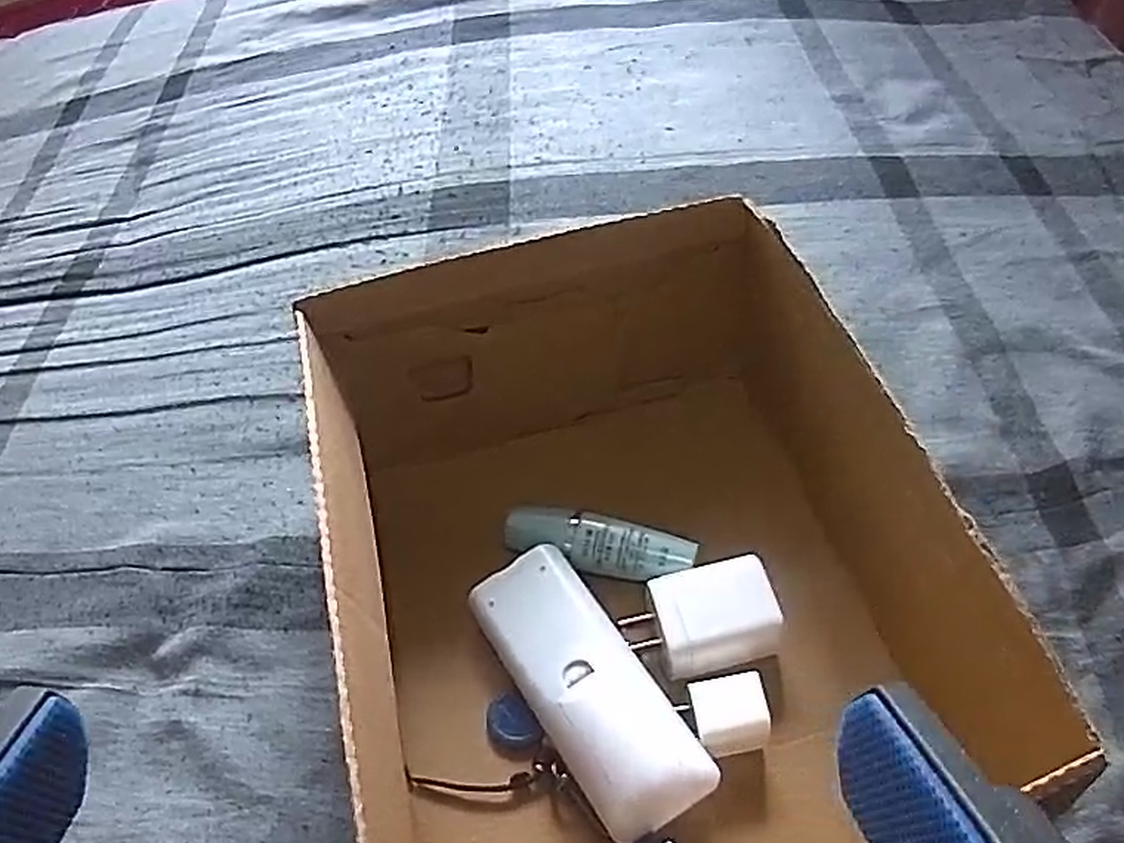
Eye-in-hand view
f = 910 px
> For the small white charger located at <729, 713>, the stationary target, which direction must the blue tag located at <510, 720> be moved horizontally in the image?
Right.
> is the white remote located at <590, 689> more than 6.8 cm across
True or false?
False.
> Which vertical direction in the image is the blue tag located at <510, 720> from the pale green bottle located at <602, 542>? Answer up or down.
Down.
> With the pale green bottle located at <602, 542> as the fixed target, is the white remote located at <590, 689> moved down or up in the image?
Up.
